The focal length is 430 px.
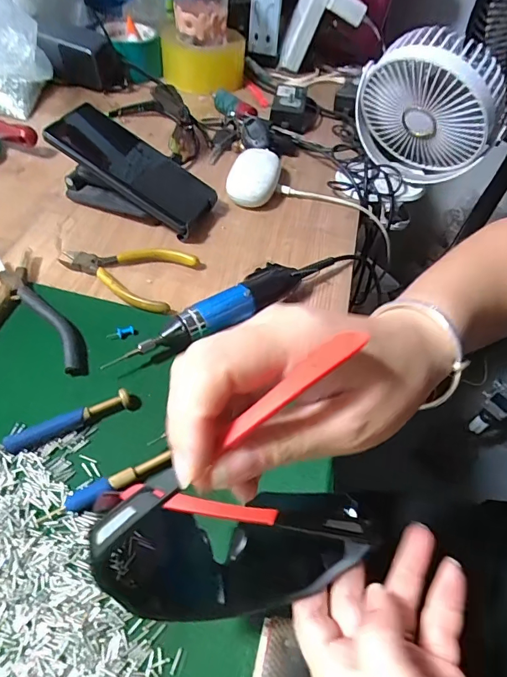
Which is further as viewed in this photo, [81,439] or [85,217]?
[85,217]

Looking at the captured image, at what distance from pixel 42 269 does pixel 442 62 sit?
0.422 meters

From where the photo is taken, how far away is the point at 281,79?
2.420ft

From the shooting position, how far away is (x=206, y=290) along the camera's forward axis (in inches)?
16.28

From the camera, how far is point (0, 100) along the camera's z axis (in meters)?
0.571

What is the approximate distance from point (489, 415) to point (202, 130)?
0.867m

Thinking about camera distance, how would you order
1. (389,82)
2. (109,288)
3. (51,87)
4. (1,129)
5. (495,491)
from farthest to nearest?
(495,491) → (51,87) → (1,129) → (389,82) → (109,288)

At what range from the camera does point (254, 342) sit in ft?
0.447

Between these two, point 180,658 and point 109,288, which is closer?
point 180,658

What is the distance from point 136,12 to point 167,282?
1.932 feet

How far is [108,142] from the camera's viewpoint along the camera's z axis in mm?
459

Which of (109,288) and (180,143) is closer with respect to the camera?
(109,288)

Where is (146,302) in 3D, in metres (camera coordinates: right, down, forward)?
(-0.095, -0.032, 0.380)

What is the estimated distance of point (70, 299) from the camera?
0.389 m

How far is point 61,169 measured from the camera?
1.665 ft

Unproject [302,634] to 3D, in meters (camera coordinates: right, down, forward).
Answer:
(0.025, 0.148, 0.216)

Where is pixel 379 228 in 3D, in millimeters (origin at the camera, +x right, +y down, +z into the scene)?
(155, -135, 529)

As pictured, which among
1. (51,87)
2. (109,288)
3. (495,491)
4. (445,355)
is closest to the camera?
(445,355)

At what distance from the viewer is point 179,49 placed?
25.17 inches

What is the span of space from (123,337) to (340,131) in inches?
18.36

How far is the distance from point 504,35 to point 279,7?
502mm

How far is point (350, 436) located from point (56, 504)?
0.219 m

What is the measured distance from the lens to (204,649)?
239mm
